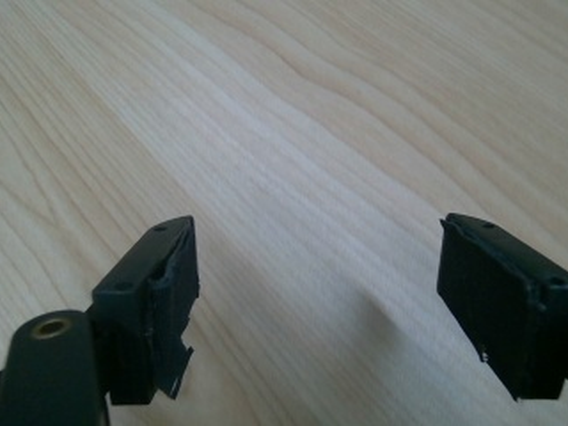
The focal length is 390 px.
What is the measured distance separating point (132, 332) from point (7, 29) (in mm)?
154

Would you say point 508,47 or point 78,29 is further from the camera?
point 508,47

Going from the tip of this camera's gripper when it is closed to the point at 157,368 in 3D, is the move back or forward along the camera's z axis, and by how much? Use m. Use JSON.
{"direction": "back", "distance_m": 0.042}

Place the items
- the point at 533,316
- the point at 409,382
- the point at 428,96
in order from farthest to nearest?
the point at 428,96 > the point at 409,382 > the point at 533,316

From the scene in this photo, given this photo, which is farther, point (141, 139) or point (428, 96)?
point (428, 96)

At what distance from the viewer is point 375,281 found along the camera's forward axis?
12.7cm

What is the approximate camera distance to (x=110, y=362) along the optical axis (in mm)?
66

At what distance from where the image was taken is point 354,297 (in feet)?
0.406

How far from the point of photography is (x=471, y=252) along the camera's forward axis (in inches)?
3.26

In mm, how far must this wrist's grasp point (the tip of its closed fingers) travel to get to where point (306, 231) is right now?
19

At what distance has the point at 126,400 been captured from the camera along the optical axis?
0.225 ft

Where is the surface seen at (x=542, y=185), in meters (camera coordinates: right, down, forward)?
(0.102, -0.011, 0.151)

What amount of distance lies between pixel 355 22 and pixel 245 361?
0.155 metres

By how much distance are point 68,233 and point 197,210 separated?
0.041 meters

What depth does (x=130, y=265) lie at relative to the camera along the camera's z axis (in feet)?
0.236

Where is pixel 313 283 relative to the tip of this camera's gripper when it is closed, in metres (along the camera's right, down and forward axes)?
(0.000, 0.016, 0.012)

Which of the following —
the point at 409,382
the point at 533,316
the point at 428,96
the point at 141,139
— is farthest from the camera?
the point at 428,96

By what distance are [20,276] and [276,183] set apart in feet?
0.276

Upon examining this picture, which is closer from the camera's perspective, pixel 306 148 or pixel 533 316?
pixel 533 316

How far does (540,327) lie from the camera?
2.58 inches

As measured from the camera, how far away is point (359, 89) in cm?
16.1

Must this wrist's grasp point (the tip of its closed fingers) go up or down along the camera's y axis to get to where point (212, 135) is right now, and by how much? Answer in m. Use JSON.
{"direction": "up", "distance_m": 0.035}

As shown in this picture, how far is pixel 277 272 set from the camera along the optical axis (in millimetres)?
124

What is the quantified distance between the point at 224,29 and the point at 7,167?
0.101m

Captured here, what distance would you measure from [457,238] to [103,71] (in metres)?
0.140

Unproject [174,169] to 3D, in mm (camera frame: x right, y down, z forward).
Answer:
(-38, -15, 135)

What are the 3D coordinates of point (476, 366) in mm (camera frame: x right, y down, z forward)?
(60, 48, 119)
